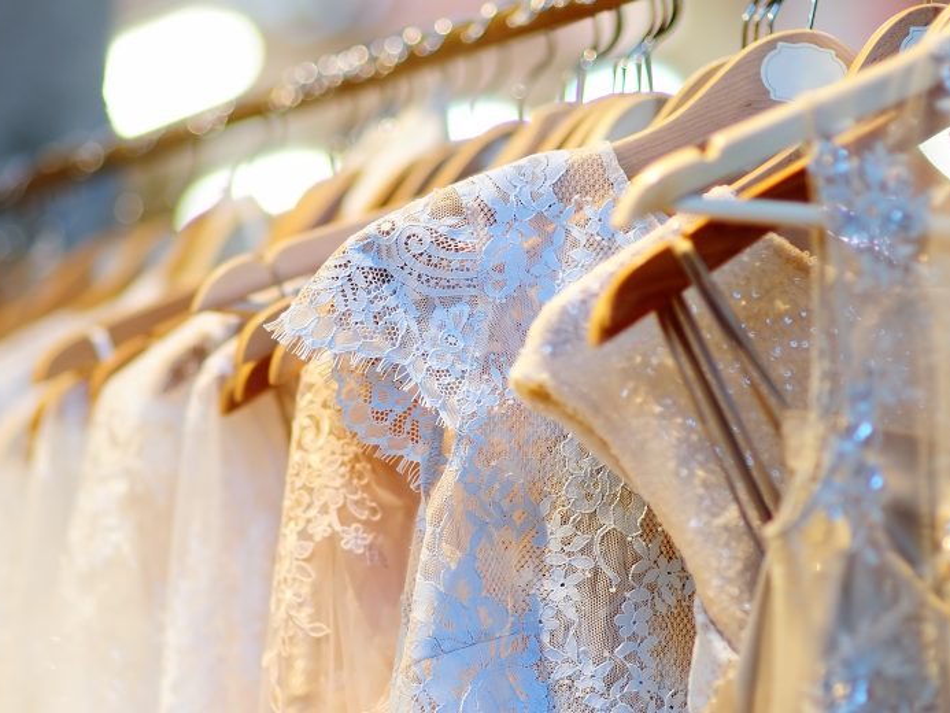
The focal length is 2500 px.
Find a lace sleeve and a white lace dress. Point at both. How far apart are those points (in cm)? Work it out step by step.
Lace sleeve: at (451, 294), depth ≈ 136.9 cm
White lace dress: at (507, 468), depth ≈ 137.7 cm
Offset in the image plane ≈ 10.1 cm
Depth offset = 137.7 − 136.9 = 0.8 cm
Straight-line distance = √(offset in the image plane² + depth offset²) = √(10.1² + 0.8²) = 10.1 cm
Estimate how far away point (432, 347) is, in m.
1.360
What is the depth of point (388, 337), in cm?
135.3
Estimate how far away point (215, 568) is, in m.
1.545
